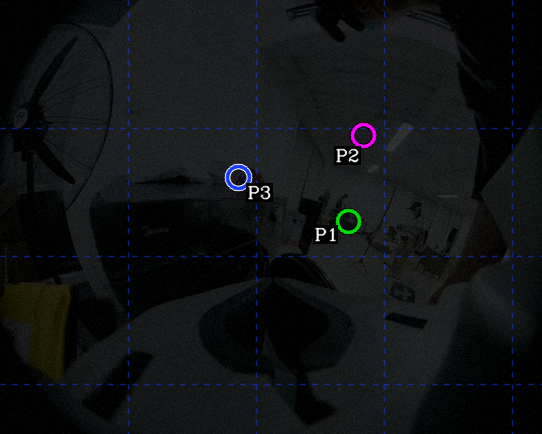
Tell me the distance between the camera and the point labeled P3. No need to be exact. About 53 centimetres.
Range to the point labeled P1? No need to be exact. About 465 centimetres.
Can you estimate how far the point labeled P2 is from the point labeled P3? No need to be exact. About 352 centimetres.
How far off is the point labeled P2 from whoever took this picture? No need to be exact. About 240 centimetres.
